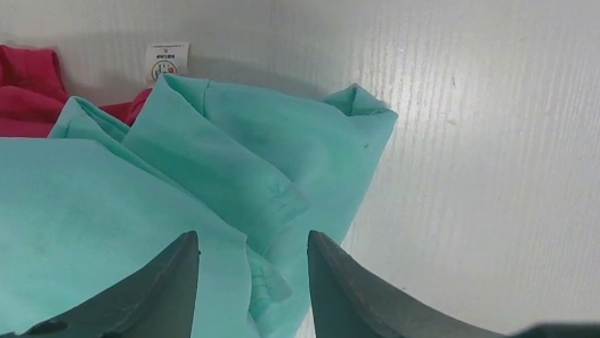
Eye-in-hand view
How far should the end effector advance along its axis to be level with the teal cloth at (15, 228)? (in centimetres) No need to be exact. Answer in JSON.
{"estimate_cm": 3}
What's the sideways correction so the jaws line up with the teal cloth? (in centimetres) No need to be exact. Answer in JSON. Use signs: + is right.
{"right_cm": -11}
